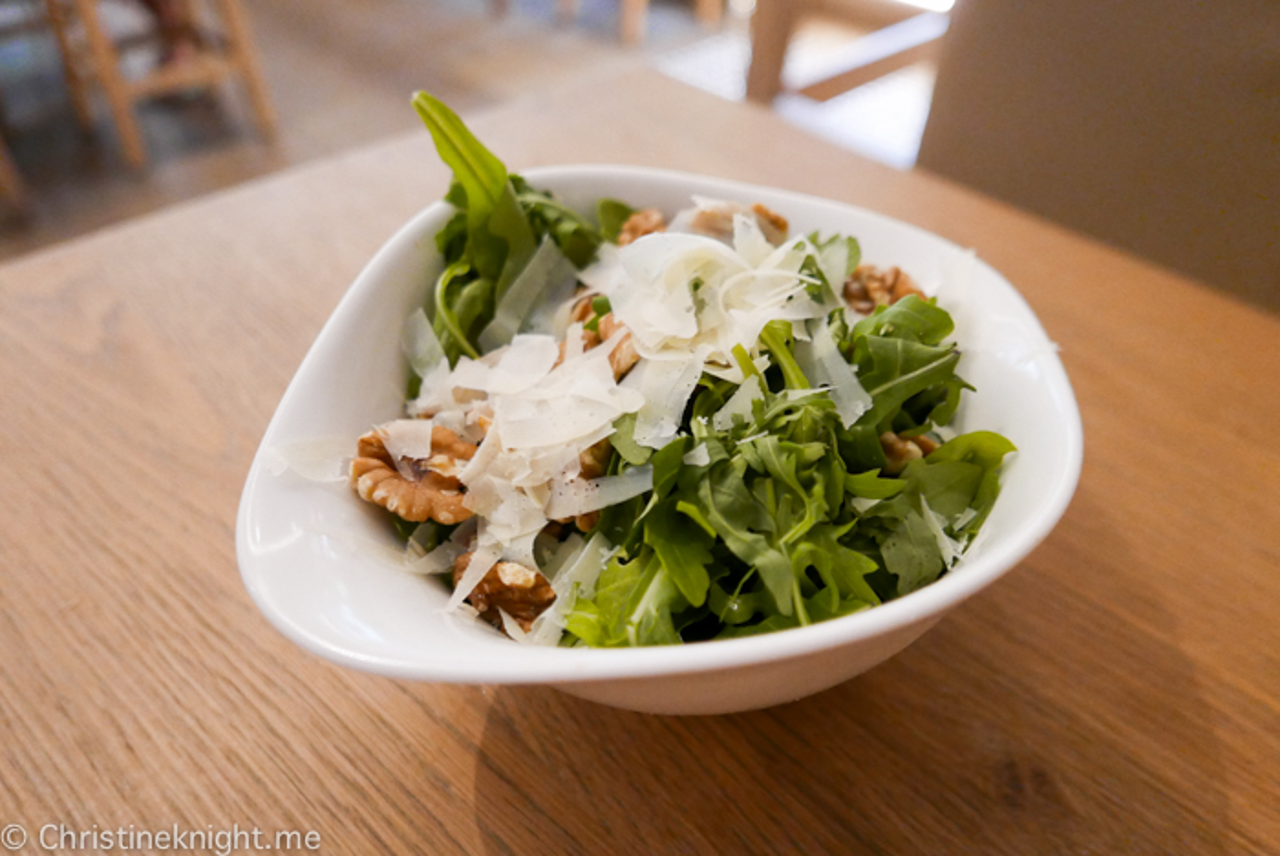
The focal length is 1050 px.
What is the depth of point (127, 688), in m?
0.274
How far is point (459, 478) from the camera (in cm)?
25.7
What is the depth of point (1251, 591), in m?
0.296
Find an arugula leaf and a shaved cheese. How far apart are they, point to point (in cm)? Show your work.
Arugula leaf: at (483, 231), depth ~ 30.6 cm
Shaved cheese: at (527, 293), depth ~ 30.3 cm
Offset in the image plane ~ 2.3 cm
Depth offset = 30.6 - 30.3 = 0.3 cm
Distance = sqrt(offset in the image plane**2 + depth offset**2) = sqrt(2.3**2 + 0.3**2) = 2.3 cm
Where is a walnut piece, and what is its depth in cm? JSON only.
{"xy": [416, 478], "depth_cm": 25.5}
